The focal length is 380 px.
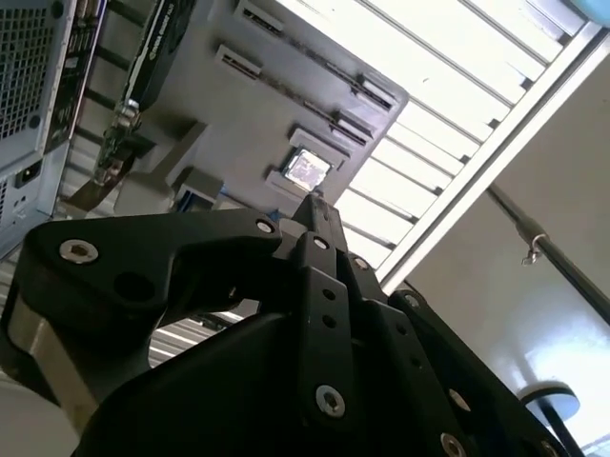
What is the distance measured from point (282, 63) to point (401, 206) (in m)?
0.185

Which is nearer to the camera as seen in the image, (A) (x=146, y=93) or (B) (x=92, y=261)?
(B) (x=92, y=261)

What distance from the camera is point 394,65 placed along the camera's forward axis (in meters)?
0.321

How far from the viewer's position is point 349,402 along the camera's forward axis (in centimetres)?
6.4

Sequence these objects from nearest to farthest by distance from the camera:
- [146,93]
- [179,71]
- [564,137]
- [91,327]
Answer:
[91,327] → [146,93] → [179,71] → [564,137]

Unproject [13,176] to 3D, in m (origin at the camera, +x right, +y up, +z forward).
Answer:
(-0.243, 0.043, 0.312)

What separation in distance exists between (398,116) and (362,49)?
66 millimetres

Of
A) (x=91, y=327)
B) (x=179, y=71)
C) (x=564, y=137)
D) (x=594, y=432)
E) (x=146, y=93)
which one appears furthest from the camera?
(x=594, y=432)

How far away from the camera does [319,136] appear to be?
1.126 ft

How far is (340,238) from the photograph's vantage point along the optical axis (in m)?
0.135

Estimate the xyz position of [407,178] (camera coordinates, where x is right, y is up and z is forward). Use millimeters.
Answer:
(103, 49, 378)

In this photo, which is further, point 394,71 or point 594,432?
point 594,432

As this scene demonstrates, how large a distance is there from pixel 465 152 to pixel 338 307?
0.324 metres

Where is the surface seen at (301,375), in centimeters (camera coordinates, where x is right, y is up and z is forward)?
(0.0, -2.5, 6.4)

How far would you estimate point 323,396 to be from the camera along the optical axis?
2.47 inches

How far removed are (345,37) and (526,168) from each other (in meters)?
1.152

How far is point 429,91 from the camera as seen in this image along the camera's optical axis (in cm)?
33.2

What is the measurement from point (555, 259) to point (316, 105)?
1.207ft

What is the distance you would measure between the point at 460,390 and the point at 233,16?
303 millimetres

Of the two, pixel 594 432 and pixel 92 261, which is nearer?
pixel 92 261

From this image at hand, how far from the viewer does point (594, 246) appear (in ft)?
4.572

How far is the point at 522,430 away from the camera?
0.260 feet

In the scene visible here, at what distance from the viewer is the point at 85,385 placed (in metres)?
0.061
